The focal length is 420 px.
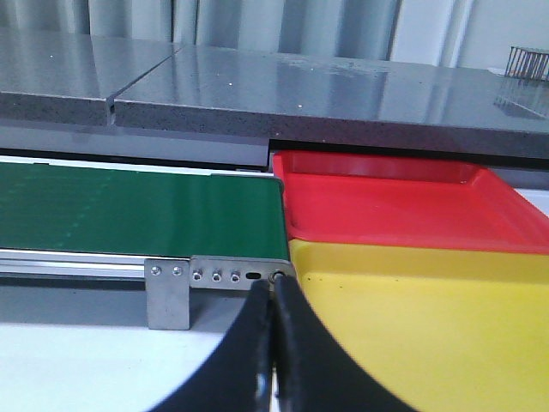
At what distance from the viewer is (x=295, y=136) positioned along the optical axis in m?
0.611

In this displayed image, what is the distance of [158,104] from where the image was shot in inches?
23.11

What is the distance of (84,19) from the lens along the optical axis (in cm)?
114.4

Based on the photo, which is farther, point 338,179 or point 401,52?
point 401,52

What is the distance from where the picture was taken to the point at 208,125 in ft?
1.978

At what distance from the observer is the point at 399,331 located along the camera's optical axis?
0.360 meters

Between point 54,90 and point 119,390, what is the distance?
0.462 metres

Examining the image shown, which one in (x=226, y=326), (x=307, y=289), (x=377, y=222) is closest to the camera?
(x=226, y=326)

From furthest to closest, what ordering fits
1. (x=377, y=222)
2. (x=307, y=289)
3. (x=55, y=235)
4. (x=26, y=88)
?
1. (x=26, y=88)
2. (x=377, y=222)
3. (x=307, y=289)
4. (x=55, y=235)

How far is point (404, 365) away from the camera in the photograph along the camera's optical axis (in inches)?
12.94

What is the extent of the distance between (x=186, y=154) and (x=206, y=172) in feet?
0.147

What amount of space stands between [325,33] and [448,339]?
1012mm

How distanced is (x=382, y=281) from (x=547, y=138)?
1.264 feet

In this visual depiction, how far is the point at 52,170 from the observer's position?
0.433m

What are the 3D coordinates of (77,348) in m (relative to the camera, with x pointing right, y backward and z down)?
(-0.148, -0.323, 0.115)

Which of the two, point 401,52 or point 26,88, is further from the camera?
point 401,52

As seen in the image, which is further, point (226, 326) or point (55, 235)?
point (226, 326)

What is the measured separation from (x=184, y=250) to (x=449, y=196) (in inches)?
17.14

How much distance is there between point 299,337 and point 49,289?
0.364 m

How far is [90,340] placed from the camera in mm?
331

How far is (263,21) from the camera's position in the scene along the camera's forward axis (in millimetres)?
1166

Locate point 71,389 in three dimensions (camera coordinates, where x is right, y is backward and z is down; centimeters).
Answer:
(-13.7, -29.1, 13.2)

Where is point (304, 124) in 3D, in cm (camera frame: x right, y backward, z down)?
(4.6, -60.2, -10.3)
